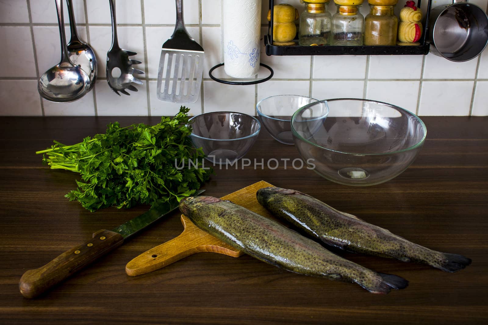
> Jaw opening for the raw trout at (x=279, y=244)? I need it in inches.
approximately 2 inches
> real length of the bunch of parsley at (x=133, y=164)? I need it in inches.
approximately 11 inches
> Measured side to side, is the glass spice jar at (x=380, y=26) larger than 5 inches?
no
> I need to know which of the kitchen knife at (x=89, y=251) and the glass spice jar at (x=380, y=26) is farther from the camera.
the glass spice jar
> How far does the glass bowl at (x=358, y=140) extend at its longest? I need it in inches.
approximately 10 inches
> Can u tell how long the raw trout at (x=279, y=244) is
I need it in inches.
approximately 14 inches
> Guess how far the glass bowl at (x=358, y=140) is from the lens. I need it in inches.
approximately 54 inches
